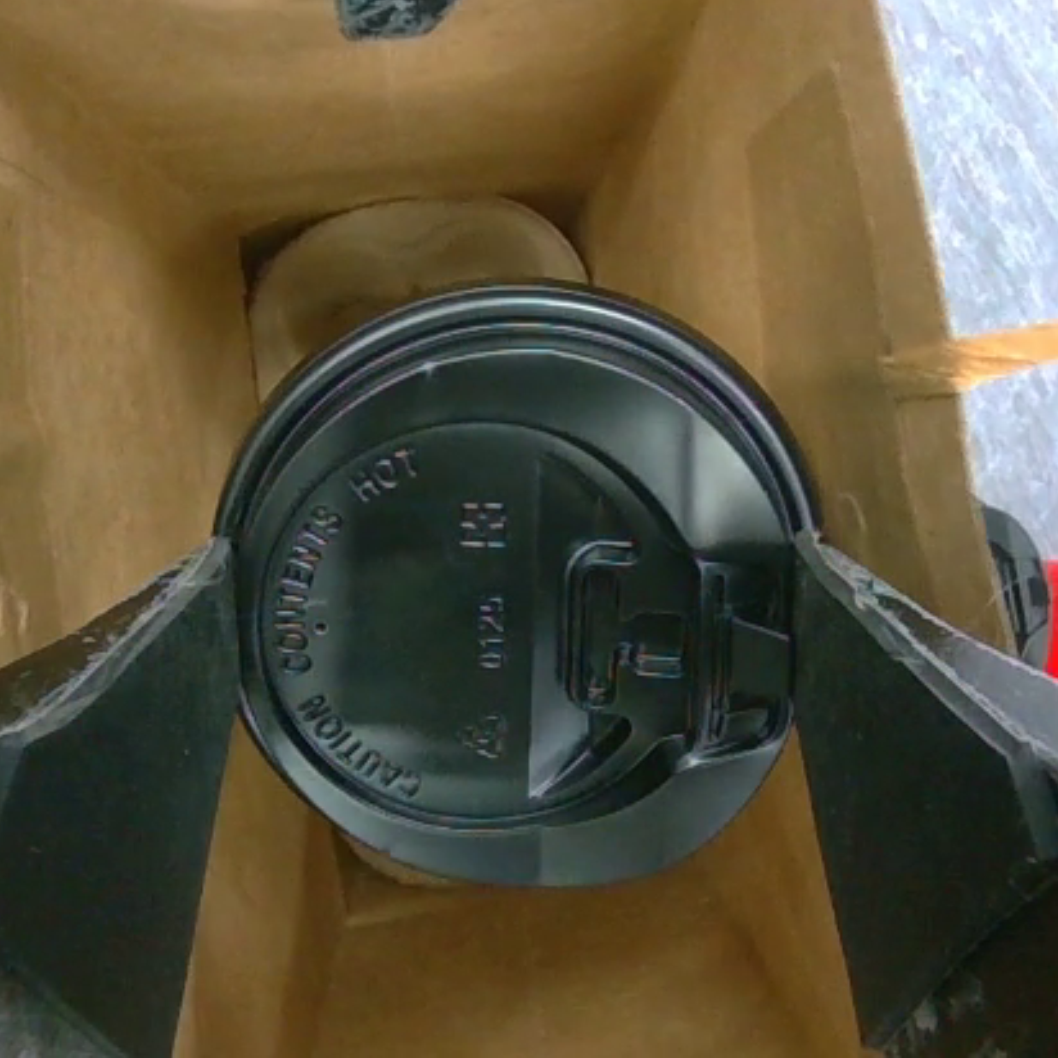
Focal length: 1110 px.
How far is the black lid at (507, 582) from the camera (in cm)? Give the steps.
True size ≈ 8.2 cm
Edges: (473, 879), (543, 285)
Apparent size = √((543 - 473)² + (879 - 285)²) = 598 px
Depth = focal length · true size / apparent size = 1110 · 8.2 / 598 = 15.2 cm
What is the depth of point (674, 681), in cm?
14.6
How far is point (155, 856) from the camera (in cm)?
10.9
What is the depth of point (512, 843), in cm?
15.3
